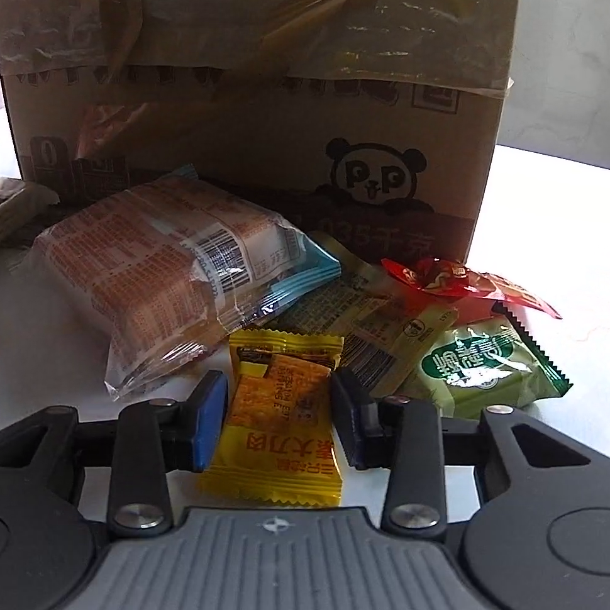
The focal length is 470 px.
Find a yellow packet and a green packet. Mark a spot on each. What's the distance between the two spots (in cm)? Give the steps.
Yellow packet: pixel (253, 349), depth ≈ 14.5 cm
Green packet: pixel (483, 363), depth ≈ 16.0 cm
Gap across the image ≈ 8.5 cm
Depth gap = 16.0 - 14.5 = 1.5 cm
Total distance = √(gap across the image² + depth gap²) = √(8.5² + 1.5²) = 8.6 cm
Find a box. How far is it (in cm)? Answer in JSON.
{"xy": [295, 25], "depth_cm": 16.0}
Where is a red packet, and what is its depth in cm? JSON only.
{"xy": [441, 278], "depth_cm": 18.9}
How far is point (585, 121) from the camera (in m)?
1.28
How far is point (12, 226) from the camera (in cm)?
25.8
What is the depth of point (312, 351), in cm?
14.6
